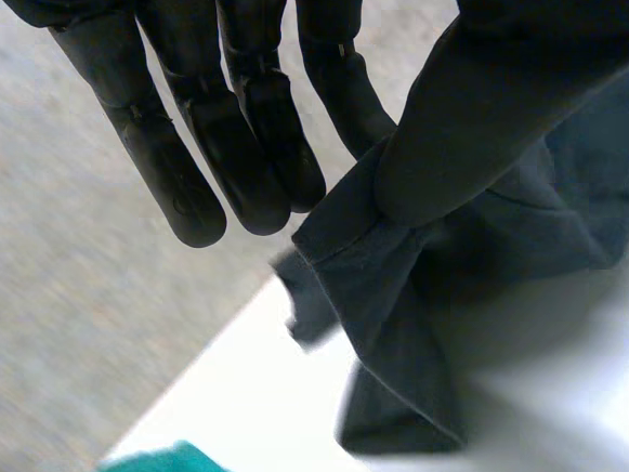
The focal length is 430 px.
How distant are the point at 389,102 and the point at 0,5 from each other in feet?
1.926

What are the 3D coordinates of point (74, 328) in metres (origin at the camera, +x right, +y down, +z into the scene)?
(-0.348, 0.134, 0.609)

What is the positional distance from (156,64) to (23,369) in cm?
47.7

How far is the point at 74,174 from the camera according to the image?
23.51 inches

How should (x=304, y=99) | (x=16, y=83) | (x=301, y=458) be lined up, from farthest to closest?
(x=304, y=99) > (x=16, y=83) > (x=301, y=458)

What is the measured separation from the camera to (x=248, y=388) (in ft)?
1.490

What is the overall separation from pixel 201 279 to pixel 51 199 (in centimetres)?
23.9

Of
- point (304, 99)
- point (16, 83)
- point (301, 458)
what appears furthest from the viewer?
point (304, 99)

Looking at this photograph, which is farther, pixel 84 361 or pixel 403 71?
pixel 403 71

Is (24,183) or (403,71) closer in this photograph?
(24,183)

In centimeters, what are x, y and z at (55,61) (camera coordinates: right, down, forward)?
(-35.7, -24.2, 58.2)

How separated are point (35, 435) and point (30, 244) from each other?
27.6 cm

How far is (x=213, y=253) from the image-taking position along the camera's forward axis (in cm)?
67.0

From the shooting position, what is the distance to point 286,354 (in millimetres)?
451

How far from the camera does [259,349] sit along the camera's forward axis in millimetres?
512

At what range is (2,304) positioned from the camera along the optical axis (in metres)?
0.577

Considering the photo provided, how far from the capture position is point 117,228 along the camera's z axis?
62.1cm

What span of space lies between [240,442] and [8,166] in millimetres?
486

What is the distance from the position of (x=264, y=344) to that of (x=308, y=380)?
143 mm

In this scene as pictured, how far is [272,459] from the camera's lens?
331 mm

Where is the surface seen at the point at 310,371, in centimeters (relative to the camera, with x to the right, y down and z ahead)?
(-0.4, 12.5, 39.0)

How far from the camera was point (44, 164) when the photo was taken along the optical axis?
584 millimetres
